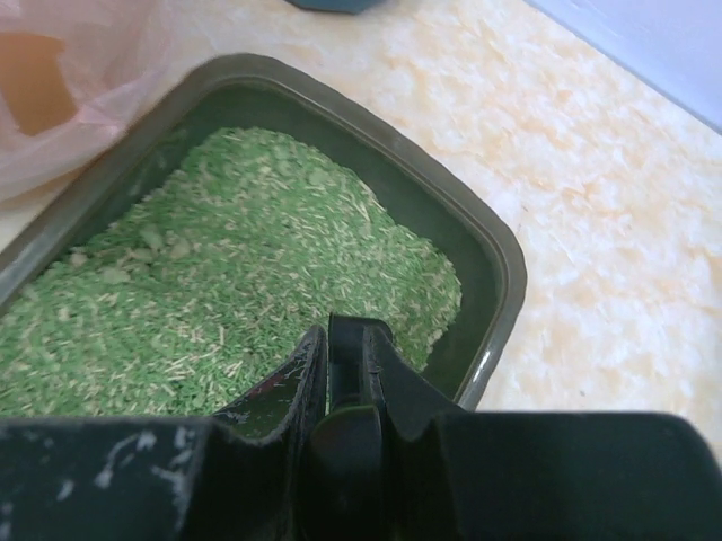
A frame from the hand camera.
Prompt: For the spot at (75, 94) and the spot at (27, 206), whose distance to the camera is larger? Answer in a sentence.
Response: The farther one is the spot at (27, 206).

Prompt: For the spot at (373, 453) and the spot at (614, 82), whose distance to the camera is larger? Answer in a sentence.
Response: The farther one is the spot at (614, 82).

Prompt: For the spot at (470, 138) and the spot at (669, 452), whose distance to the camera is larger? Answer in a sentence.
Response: The farther one is the spot at (470, 138).

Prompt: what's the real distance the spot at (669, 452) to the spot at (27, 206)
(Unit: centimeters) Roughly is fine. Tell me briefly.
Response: Best guess: 36cm.

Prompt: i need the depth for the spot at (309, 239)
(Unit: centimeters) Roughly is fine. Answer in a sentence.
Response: Its depth is about 32cm.

